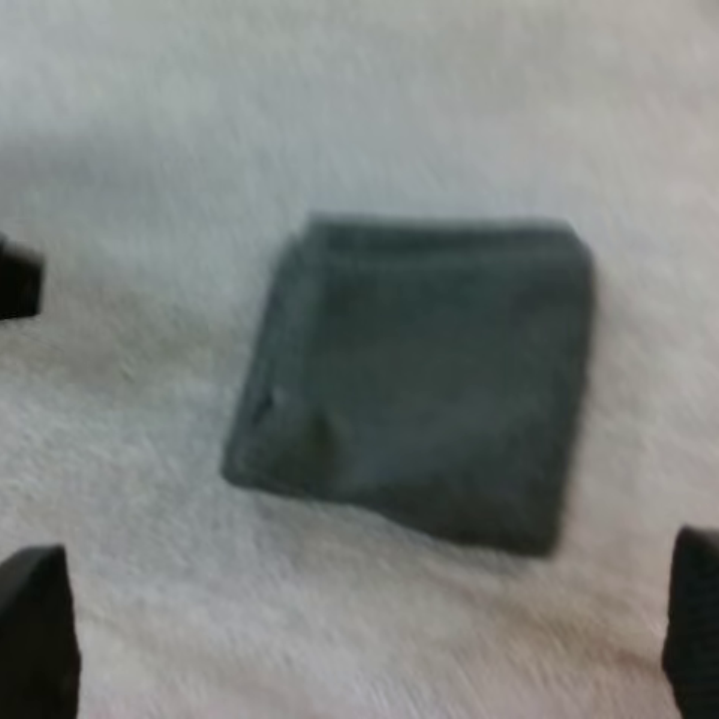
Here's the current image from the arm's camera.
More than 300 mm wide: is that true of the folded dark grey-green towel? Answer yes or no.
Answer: No.
